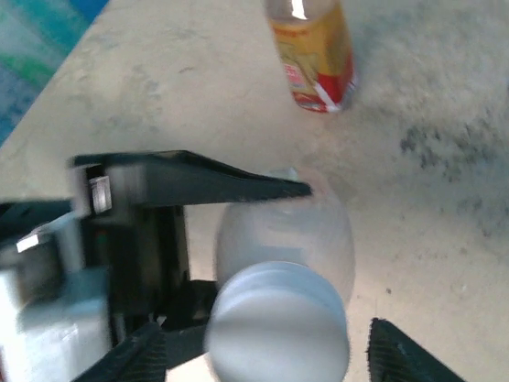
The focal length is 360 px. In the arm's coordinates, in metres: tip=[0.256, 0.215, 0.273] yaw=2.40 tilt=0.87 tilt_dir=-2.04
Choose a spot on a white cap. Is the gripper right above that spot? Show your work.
White cap: pixel (279, 346)
Going straight down, the gripper lands at: (267, 340)
Offset right in the image: about 0.003 m
Offset up in the image: about -0.002 m
Image right, in the arm's axes = (cos(yaw), sin(yaw)) = (cos(2.40), sin(2.40)) = (-0.737, 0.675)
Image up, in the arm's axes = (-sin(yaw), cos(yaw)) = (-0.675, -0.737)
Move = offset right * image right + offset up * image up = 0.003 * (-0.737, 0.675) + (-0.002) * (-0.675, -0.737) = (-0.001, 0.003) m
Goal = tip + move = (0.256, 0.215) + (-0.001, 0.003) = (0.255, 0.218) m
Distance to move = sqrt((-0.001)^2 + 0.003^2) = 0.003 m
Lined up (within 0.02 m)? 0.003 < 0.02, so yes
